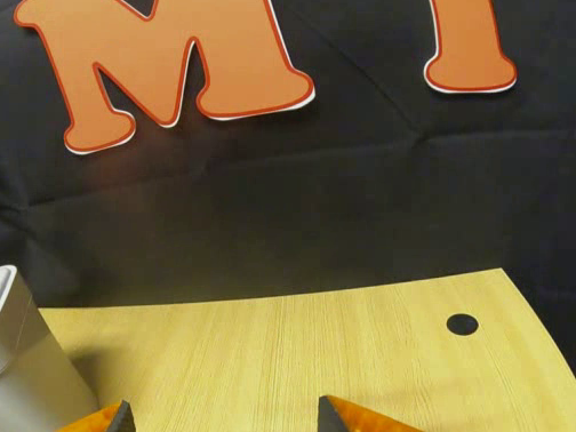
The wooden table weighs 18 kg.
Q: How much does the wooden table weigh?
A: The wooden table weighs 18 kg.
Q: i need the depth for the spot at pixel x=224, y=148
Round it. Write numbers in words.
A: Fifty centimetres
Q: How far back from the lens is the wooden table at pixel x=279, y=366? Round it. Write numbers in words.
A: Fifty-two centimetres
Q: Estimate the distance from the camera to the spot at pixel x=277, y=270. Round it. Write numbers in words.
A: Sixty-two centimetres
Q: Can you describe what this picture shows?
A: A light wooden table stands in front of a black cloth with large orange letters on it, with a grey object at the left and orange-and-dark gripper tips at the bottom edge.
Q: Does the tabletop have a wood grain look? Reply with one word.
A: Yes
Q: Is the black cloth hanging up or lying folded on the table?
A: The black cloth is hanging up behind the table.
